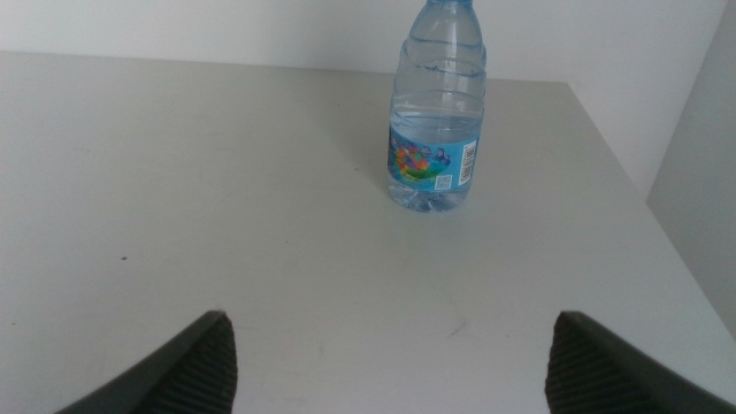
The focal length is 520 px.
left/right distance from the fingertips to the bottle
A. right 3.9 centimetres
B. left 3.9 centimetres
A. right 3.9 centimetres
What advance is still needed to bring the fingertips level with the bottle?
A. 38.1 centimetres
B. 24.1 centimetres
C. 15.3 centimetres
B. 24.1 centimetres
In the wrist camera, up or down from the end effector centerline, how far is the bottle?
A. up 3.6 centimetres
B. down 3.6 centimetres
A. up 3.6 centimetres
